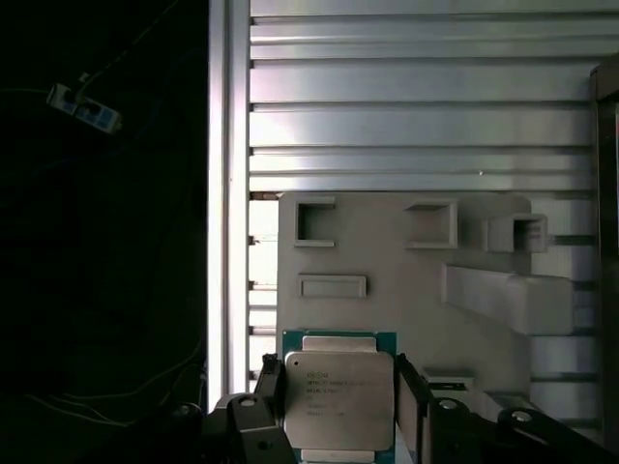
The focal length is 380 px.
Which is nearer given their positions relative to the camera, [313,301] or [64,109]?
[313,301]

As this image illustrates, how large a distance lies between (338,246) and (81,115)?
3.901 ft

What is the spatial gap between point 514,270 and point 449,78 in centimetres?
17.7

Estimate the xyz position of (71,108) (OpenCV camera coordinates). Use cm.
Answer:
(-73.9, -40.8, 118.5)

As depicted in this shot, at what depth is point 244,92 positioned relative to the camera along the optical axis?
0.343m

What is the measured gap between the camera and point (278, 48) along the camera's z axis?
1.129ft

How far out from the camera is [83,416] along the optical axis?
3.886ft

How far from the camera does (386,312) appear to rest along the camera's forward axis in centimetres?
32.8

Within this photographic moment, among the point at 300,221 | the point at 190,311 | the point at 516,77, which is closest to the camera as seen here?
the point at 300,221

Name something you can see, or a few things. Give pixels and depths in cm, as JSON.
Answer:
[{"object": "cpu", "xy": [338, 400], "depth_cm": 14.2}, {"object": "grey fixture plate", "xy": [387, 251], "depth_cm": 32.9}]

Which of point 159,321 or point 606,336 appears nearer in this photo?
point 606,336

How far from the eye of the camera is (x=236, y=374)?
339mm

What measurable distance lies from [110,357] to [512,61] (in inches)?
49.97

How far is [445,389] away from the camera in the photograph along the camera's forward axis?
0.299 metres

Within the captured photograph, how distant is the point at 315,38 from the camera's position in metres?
0.343

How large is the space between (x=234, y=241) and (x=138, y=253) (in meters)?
0.949

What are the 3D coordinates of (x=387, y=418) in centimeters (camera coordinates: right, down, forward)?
(3.0, 6.7, 14.2)

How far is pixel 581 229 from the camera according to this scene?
329 mm
